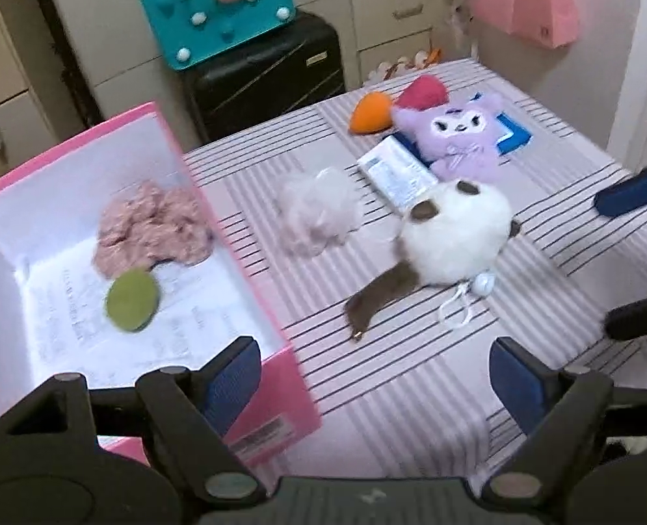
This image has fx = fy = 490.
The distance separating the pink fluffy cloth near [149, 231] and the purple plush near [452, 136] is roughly 27.2 centimeters.
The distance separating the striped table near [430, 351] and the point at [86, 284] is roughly 30.7 centimeters.
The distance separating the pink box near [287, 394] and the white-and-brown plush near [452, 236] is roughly 15.8 centimeters.
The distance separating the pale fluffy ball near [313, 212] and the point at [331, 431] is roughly 16.7 centimeters.
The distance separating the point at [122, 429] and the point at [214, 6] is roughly 95.5 centimeters.
